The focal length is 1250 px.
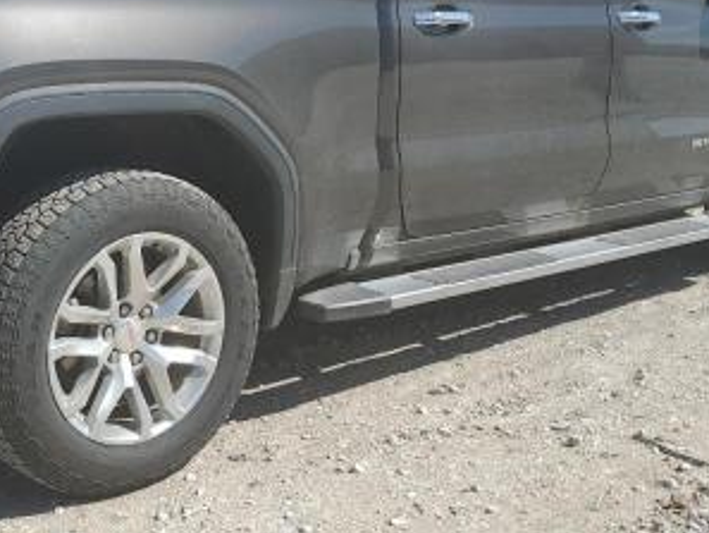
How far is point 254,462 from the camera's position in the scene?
371 cm

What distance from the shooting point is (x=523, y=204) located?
4405 mm

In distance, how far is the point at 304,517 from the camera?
11.1ft

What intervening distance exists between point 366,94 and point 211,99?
587mm

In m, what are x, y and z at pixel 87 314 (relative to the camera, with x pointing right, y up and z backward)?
(-0.70, -0.13, -3.23)

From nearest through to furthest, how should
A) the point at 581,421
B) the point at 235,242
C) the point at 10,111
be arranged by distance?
the point at 10,111 → the point at 235,242 → the point at 581,421

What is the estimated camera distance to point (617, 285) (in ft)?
18.8

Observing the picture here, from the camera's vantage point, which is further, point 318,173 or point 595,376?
point 595,376

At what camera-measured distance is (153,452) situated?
3.42 meters

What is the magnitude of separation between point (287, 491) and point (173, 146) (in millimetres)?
1024

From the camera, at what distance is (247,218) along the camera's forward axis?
12.3 feet

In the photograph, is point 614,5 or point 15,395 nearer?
point 15,395

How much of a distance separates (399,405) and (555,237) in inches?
39.0

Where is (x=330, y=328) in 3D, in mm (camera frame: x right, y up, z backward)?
(-97, -242, -4972)

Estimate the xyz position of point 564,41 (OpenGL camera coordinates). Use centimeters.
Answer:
(73, 78, -438)

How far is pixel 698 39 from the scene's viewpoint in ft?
16.5

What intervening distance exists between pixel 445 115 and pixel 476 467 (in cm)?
109

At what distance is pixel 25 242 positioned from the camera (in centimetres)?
306

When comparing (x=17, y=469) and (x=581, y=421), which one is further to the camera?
(x=581, y=421)

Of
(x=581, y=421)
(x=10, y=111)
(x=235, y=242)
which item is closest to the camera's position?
(x=10, y=111)

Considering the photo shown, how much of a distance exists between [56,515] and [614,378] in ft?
6.81

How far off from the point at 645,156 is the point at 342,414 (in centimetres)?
167
